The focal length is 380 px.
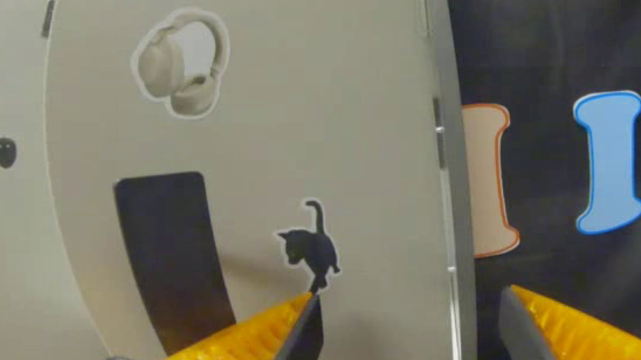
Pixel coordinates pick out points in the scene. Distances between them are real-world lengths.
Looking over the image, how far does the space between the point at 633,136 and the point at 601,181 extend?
0.120 m

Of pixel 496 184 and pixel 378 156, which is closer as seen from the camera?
pixel 378 156

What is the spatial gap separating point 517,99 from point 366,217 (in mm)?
491

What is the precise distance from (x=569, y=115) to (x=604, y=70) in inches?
4.94

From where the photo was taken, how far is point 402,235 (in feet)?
0.818

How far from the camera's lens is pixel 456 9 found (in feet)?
1.837

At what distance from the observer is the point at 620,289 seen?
56.7 centimetres

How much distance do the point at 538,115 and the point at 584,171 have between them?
151 millimetres

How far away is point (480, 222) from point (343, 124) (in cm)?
50.4

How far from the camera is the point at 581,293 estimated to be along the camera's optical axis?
59.7 cm

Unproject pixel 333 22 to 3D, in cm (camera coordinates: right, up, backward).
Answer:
(0.5, 10.5, -20.4)

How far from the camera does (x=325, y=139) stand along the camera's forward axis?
20.6 cm

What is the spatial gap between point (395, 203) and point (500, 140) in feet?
1.435

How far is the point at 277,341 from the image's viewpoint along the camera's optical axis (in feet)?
0.389

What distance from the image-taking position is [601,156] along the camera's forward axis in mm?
540

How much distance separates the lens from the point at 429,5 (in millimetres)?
254

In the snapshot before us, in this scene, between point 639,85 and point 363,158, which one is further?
point 639,85

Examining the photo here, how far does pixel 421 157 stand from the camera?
0.857 feet

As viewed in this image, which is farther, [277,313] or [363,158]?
[363,158]

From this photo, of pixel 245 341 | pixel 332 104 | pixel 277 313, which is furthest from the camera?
pixel 332 104

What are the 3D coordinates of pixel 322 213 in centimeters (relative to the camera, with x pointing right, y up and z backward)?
(0.1, -2.1, -20.5)

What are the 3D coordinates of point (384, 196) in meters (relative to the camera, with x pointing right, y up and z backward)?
(0.040, -0.013, -0.237)

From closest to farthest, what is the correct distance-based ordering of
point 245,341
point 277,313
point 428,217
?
point 245,341
point 277,313
point 428,217
